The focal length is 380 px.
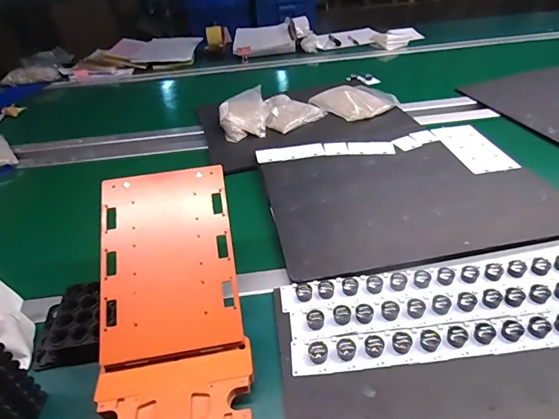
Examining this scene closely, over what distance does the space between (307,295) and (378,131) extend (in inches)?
20.09

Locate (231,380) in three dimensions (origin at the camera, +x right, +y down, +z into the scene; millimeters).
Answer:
(-52, 186, 411)

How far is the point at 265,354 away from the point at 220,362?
62 millimetres

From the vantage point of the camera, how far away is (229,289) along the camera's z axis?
0.457 m

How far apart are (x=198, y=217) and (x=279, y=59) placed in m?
1.034

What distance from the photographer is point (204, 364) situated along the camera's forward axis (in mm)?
427

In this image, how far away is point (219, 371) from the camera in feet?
1.376

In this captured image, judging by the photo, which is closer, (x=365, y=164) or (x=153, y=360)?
(x=153, y=360)

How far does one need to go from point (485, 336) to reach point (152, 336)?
38.8 cm

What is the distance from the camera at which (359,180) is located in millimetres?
713

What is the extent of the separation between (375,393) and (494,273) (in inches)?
9.62

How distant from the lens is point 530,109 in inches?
34.87

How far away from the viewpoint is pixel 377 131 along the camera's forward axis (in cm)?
88.5

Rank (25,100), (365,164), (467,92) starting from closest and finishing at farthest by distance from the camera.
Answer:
1. (365,164)
2. (467,92)
3. (25,100)

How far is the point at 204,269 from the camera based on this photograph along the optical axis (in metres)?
0.462

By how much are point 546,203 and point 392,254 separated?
284 millimetres

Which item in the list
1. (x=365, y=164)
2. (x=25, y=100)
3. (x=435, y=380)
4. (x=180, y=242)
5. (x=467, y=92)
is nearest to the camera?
(x=435, y=380)

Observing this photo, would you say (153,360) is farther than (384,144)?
No

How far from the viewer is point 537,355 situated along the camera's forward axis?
0.436m

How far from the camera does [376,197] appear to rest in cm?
67.6

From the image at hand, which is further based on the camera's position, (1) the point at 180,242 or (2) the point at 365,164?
(2) the point at 365,164

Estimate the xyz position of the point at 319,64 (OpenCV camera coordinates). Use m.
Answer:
(0.145, -0.528, 1.385)

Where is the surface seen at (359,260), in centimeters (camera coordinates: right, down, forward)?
(11.9, 7.5, 56.3)
